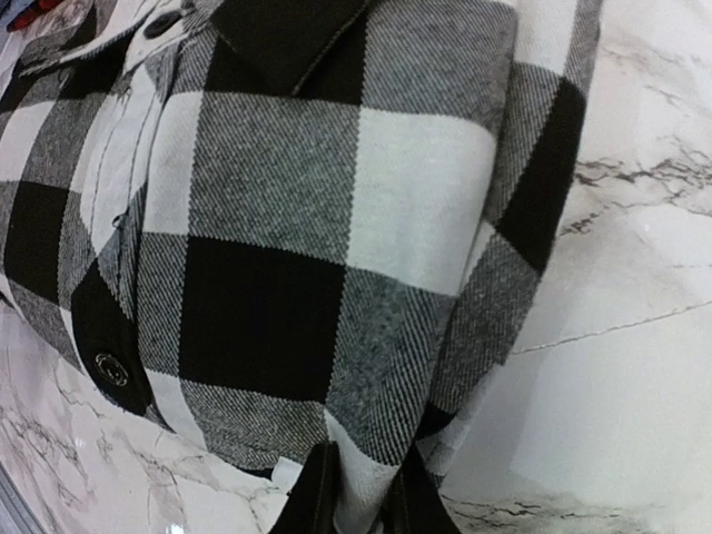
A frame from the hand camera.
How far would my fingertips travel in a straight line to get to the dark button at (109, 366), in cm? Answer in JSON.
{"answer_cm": 7.1}
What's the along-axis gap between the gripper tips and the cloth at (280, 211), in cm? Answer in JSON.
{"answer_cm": 1.7}
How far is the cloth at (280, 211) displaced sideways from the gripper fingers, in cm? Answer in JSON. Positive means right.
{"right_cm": -1.5}
